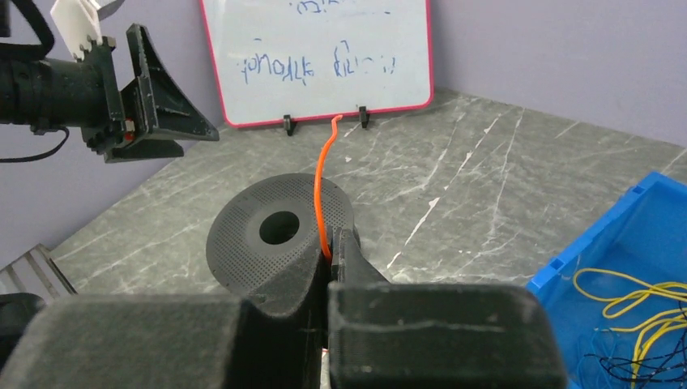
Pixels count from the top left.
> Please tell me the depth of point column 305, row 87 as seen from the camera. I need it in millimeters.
678
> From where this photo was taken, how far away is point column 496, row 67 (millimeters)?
643
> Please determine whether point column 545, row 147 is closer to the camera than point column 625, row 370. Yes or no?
No
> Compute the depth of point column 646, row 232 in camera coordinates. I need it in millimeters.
403
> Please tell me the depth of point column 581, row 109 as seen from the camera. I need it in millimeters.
594
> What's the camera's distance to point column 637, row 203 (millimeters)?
369
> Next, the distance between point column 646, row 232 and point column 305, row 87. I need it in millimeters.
567
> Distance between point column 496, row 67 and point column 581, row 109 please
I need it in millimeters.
160
